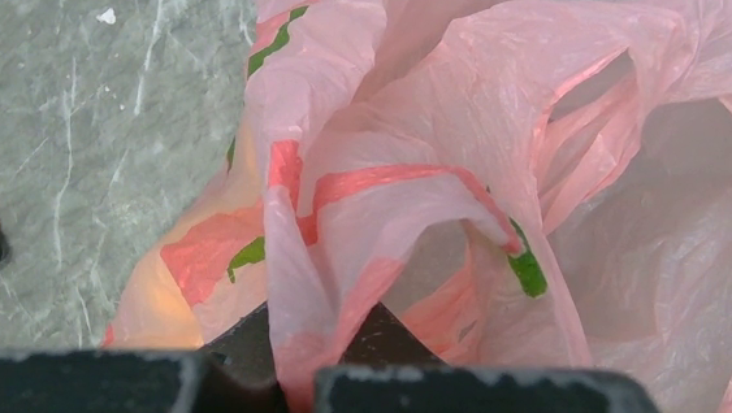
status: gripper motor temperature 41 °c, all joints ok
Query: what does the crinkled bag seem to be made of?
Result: it looks like thin, see-through plastic.
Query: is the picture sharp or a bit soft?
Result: a bit soft
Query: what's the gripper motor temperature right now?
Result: 41 °c
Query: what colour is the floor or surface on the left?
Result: it's a greyish green with pale streaks.
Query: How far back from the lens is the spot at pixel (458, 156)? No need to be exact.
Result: 0.15m
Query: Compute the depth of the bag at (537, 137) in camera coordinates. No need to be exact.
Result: 0.14m
